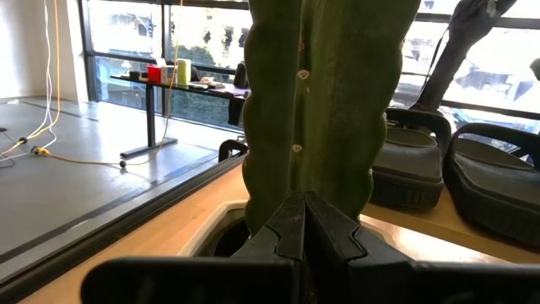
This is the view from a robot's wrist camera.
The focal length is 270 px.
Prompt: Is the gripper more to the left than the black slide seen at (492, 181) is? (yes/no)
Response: yes

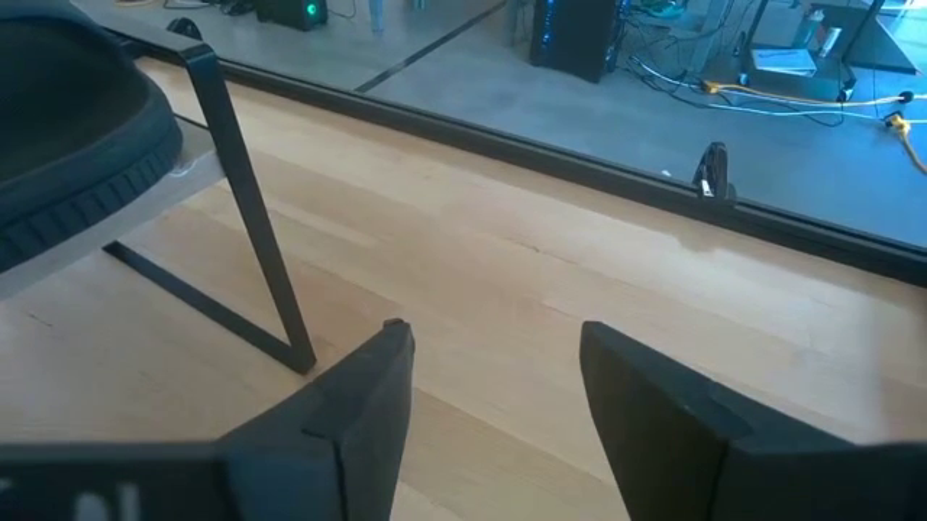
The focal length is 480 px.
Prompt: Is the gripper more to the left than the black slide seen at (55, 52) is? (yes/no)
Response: no

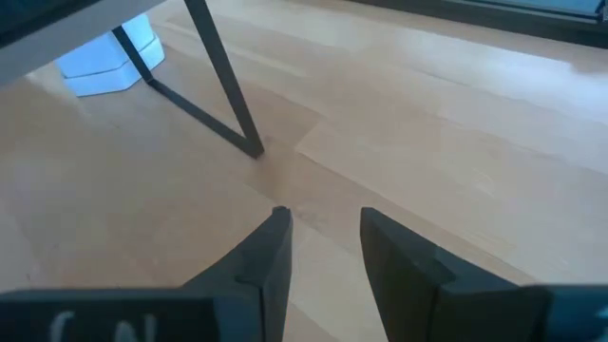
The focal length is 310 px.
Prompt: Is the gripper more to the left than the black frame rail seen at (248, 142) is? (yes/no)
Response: no

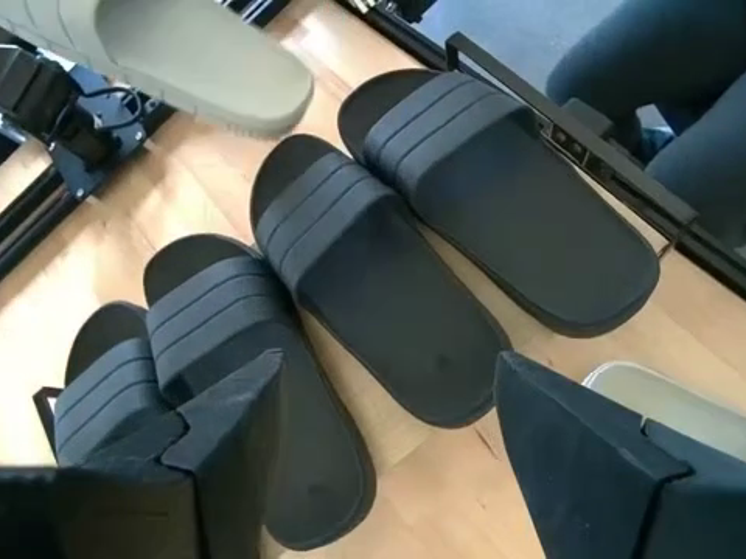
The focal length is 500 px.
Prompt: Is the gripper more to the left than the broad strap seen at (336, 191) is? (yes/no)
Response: no

